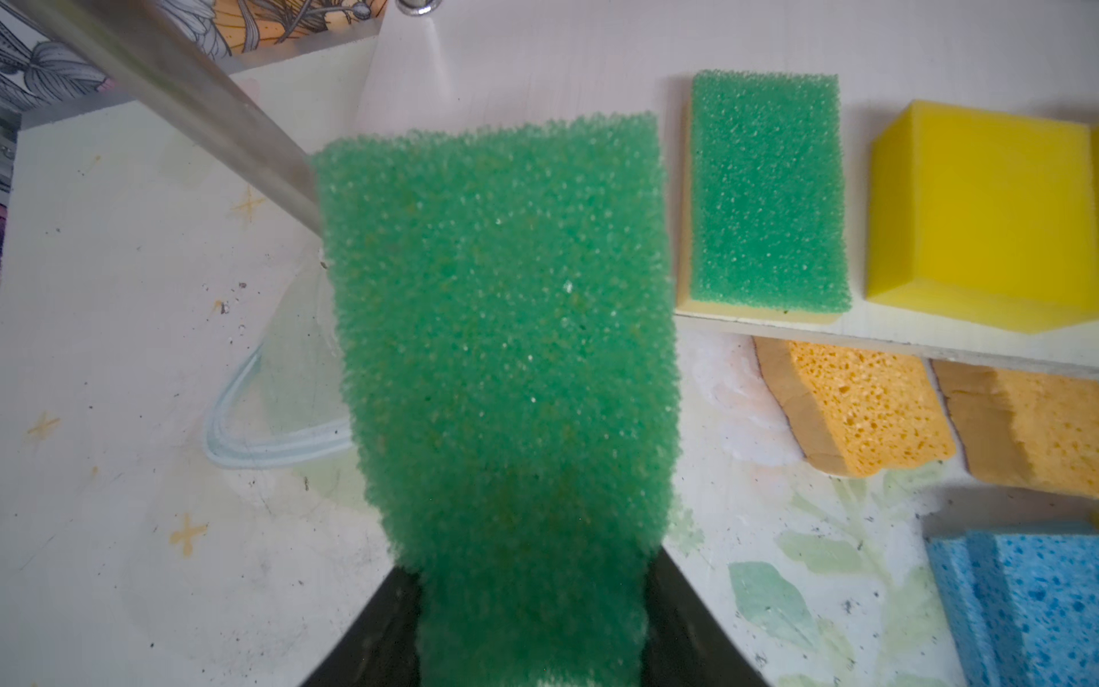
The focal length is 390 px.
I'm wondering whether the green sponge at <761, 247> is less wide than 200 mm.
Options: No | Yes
Yes
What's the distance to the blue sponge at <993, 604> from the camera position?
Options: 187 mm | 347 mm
187 mm
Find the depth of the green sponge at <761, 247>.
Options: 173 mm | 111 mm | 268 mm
173 mm
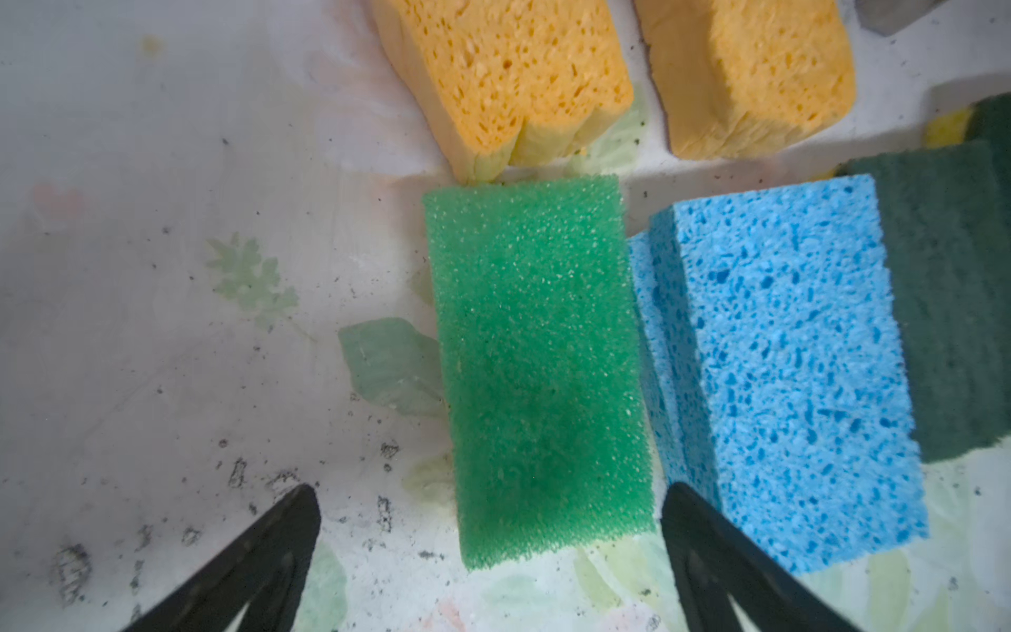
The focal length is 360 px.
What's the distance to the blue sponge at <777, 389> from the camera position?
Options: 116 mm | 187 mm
116 mm
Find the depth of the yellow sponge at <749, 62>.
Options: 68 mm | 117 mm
117 mm
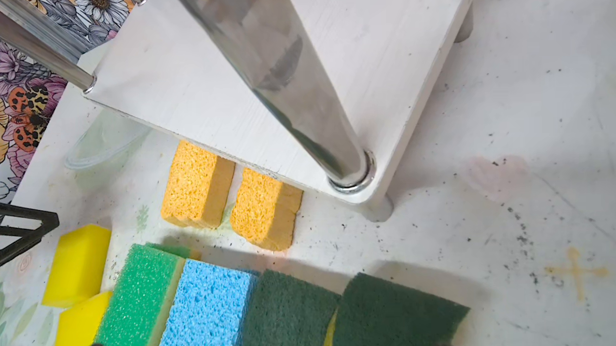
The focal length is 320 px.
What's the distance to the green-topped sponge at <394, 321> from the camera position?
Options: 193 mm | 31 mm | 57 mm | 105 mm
193 mm
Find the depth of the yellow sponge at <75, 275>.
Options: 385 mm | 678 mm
385 mm
